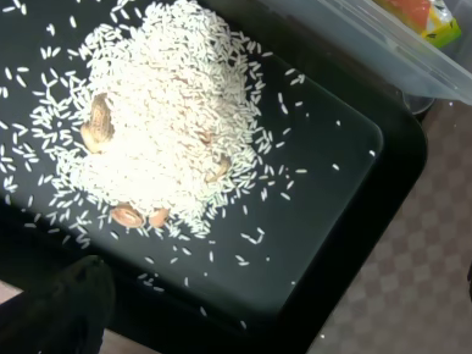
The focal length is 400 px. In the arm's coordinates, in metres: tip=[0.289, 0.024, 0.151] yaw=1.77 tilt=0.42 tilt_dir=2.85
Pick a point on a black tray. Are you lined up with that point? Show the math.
Black tray: pixel (346, 204)
Where the gripper would land: (234, 168)
Offset right in the picture ≈ 0.075 m
Offset up in the picture ≈ -0.026 m
Picture right, in the arm's axes = (cos(yaw), sin(yaw)) = (cos(1.77), sin(1.77)) = (-0.198, 0.980)
Picture up, in the arm's axes = (-sin(yaw), cos(yaw)) = (-0.980, -0.198)
Move = offset right × picture right + offset up × picture up = 0.075 × (-0.198, 0.980) + (-0.026) × (-0.980, -0.198) = (0.011, 0.079) m
New position = tip + move = (0.289, 0.024) + (0.011, 0.079) = (0.300, 0.103) m
Length of the move = √(0.011² + 0.079²) = 0.080 m
Lined up (within 0.02 m)? 0.080 ≥ 0.02, so no
